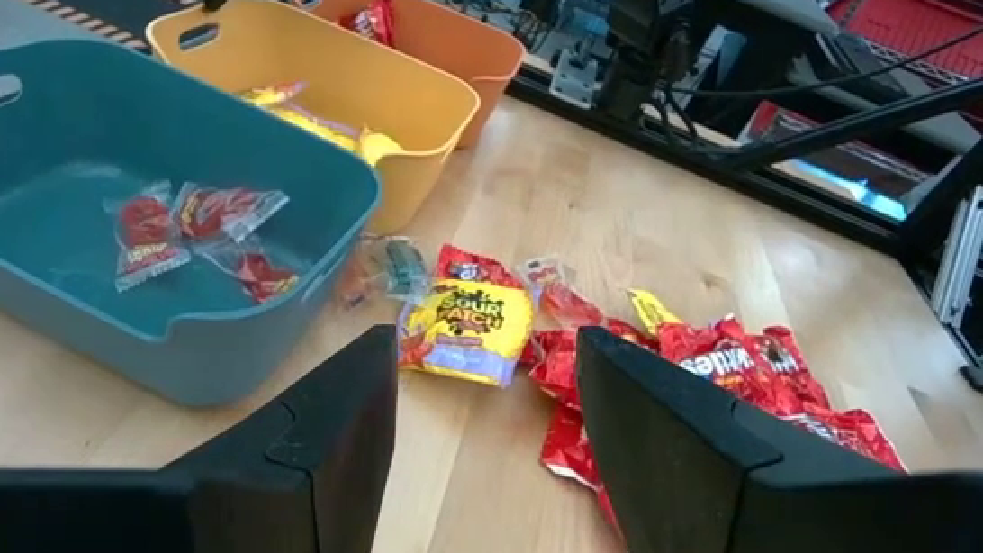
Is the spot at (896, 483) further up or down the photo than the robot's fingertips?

Down

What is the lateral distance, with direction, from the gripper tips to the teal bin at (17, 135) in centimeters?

Left: 24.1 centimeters

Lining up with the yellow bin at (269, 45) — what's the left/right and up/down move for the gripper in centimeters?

Left: 15.0 centimeters and up: 4.9 centimeters

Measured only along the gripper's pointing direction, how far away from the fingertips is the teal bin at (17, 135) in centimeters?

21.6 centimeters

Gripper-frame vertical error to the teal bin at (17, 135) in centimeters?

Up: 0.6 centimeters

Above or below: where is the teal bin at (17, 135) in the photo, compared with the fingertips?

Above

